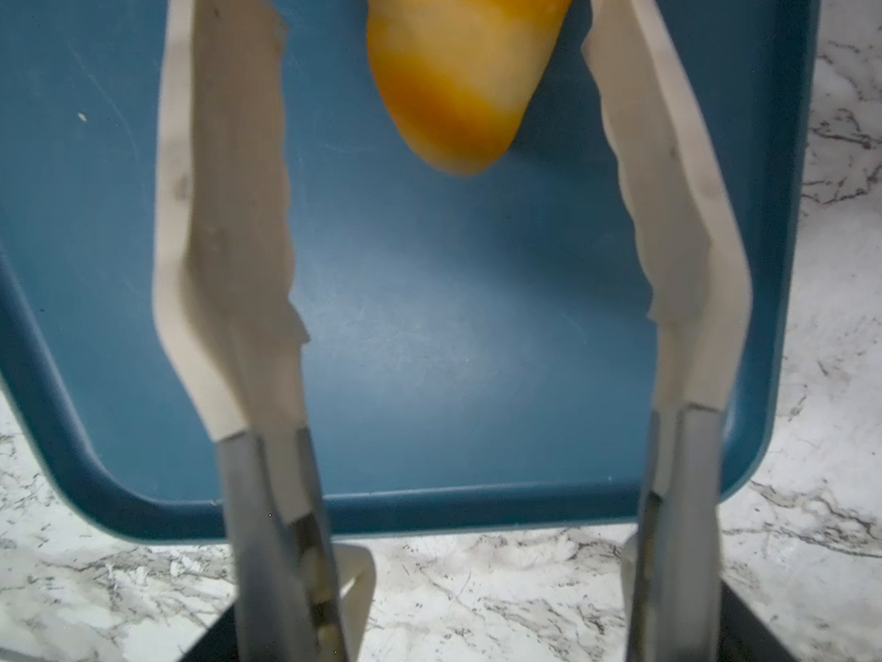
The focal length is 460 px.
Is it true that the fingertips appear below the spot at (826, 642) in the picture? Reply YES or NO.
NO.

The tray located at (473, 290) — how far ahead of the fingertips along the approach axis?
7.5 centimetres.

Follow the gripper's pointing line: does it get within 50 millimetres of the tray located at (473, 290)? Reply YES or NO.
YES.

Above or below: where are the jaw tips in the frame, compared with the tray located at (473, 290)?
Below.

